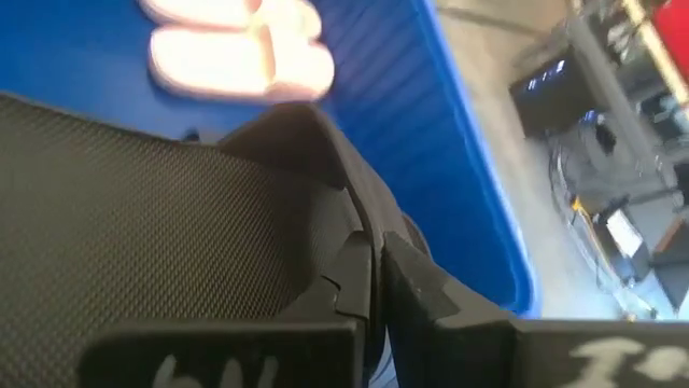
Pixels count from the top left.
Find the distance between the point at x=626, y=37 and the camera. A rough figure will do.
2301 millimetres
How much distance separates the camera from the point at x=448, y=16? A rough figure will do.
2509 millimetres
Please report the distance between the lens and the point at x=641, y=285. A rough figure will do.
2598 millimetres
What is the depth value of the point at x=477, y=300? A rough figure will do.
65 millimetres
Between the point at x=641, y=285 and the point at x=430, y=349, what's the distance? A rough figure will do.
3437 millimetres
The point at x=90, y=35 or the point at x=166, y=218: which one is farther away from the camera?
The point at x=90, y=35
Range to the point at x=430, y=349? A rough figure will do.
61 millimetres
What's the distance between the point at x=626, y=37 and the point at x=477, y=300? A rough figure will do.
3096 millimetres
